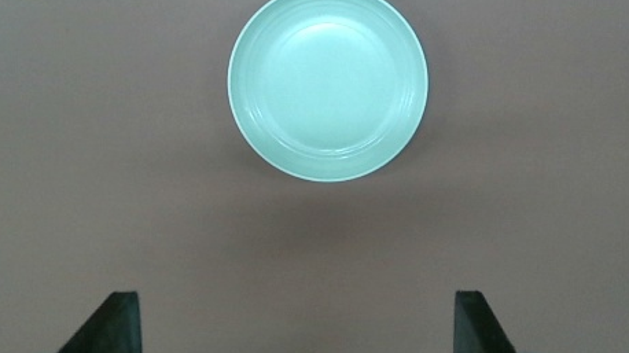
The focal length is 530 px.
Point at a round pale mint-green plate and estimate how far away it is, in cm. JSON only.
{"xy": [326, 73], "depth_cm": 54.2}
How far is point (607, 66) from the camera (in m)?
0.54
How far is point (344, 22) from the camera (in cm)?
53.4
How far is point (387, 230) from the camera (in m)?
0.57
